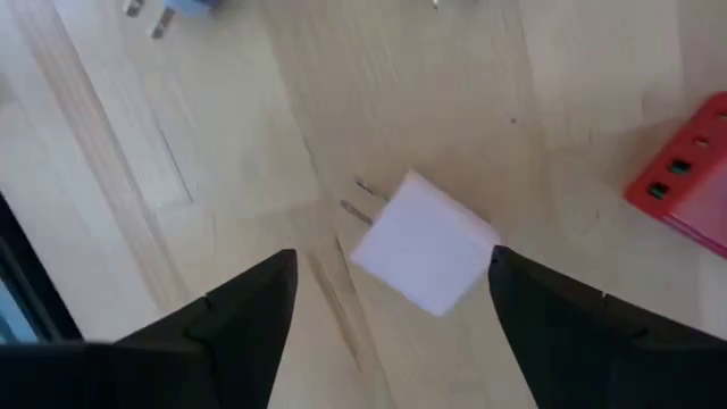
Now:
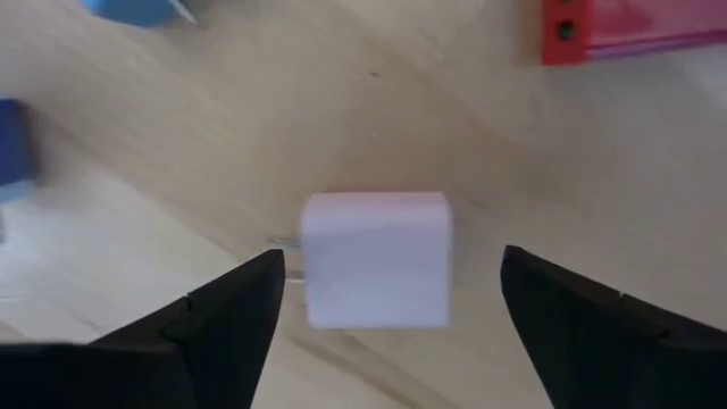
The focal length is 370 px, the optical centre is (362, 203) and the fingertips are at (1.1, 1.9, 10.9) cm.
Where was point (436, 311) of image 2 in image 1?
[444, 303]
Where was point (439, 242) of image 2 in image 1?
[474, 259]
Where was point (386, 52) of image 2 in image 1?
[533, 114]
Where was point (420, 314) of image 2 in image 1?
[432, 298]
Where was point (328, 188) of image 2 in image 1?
[425, 173]
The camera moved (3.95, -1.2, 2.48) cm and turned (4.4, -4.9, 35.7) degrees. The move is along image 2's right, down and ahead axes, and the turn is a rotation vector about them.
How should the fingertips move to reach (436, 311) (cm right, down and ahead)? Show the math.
Match in image 1: (444, 303)
Lens distortion: small
Corrected for the turn = (444, 303) rotated by (-4.4, 4.9, -35.7) degrees = (532, 255)
Disparity in x = 532 - 436 = 96 px
Pixels from centre = 532 - 362 = 170 px
Depth = (focal length * move right - pixels from centre * move ahead) / disparity = (370 * 3.95 - 170 * 2.48) / 96 = (1461.5 - 421.6) / 96 = 1039.9 / 96 = 10.8 cm
Right of the camera = (x - centre x) * depth / focal length = (436 - 362) * 10.8 / 370 = 2.2 cm
Down from the camera = (y - centre y) * depth / focal length = (311 - 203) * 10.8 / 370 = 3.2 cm
From the fingertips = (right, down, depth) - fingertips = (2.2, 3.2, 10.8) - (1.1, 1.9, 10.9) = (1.1, 1.3, -0.1) cm
Is that point where the fingertips would close? maybe
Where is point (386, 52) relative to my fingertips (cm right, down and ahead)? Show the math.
Match in image 1: (533, 114)
Lens distortion: small
Corrected for the turn = (533, 114) rotated by (-4.4, 4.9, -35.7) degrees = (488, 46)
Disparity in x = 488 - 386 = 102 px
Pixels from centre = 488 - 362 = 126 px
Depth = (focal length * move right - pixels from centre * move ahead) / disparity = (370 * 3.95 - 126 * 2.48) / 102 = (1461.5 - 312.48) / 102 = 1149.02 / 102 = 11.3 cm
Right of the camera = (x - centre x) * depth / focal length = (386 - 362) * 11.3 / 370 = 0.7 cm
Down from the camera = (y - centre y) * depth / focal length = (52 - 203) * 11.3 / 370 = -4.6 cm
From the fingertips = (right, down, depth) - fingertips = (0.7, -4.6, 11.3) - (1.1, 1.9, 10.9) = (-0.4, -6.5, 0.4) cm
Is that point where the fingertips would close? no
